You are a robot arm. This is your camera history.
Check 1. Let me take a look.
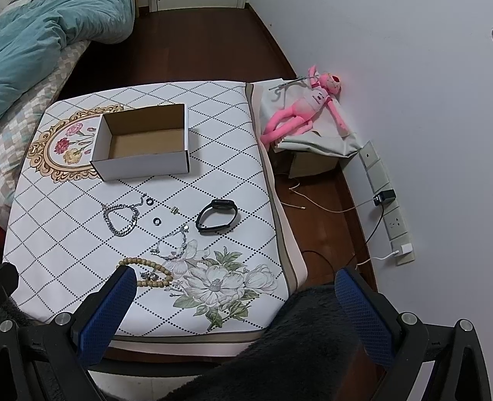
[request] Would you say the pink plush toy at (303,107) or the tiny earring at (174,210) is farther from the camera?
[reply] the pink plush toy
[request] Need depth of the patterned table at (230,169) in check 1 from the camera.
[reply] roughly 456 mm
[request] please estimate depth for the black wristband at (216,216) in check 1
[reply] roughly 413 mm
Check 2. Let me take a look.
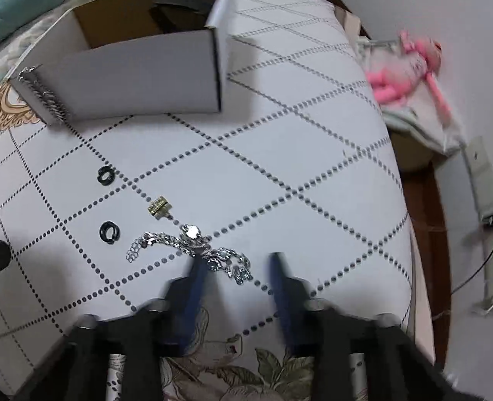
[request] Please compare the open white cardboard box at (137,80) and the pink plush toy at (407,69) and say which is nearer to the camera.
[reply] the open white cardboard box
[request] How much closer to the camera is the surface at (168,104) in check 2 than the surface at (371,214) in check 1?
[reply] 648 mm
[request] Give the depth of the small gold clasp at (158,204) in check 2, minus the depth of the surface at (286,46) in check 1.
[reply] -1115 mm
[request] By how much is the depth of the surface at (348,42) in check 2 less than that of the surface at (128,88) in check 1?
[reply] 307 mm
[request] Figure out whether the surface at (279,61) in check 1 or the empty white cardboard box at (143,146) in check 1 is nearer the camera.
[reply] the empty white cardboard box at (143,146) in check 1
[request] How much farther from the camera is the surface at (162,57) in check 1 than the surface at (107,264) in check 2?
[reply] 1136 mm
